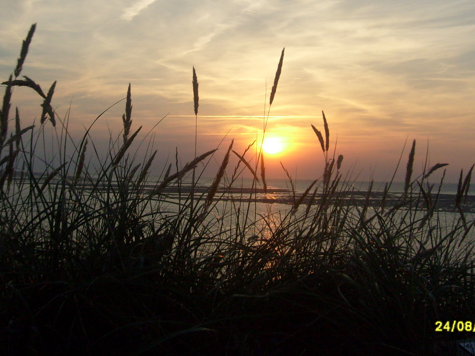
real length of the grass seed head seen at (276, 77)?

Approx. 0.14 m

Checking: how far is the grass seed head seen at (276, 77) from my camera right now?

Approx. 1.31 m

